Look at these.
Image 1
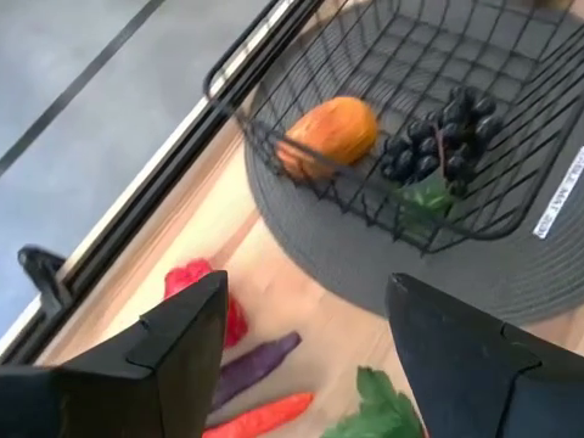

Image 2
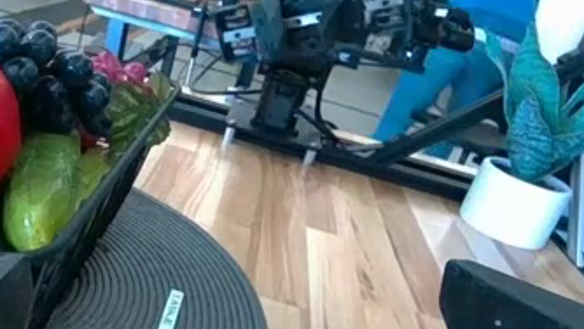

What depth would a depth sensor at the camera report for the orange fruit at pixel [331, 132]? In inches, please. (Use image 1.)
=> 12.8 in or so.
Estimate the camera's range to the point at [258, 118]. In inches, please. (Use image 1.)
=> 16.0 in, roughly.
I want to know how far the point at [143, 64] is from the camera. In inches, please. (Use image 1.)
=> Roughly 65.1 in.
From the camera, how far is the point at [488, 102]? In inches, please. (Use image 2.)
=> Maybe 28.9 in.
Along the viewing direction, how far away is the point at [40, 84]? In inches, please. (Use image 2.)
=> About 10.5 in from the camera.
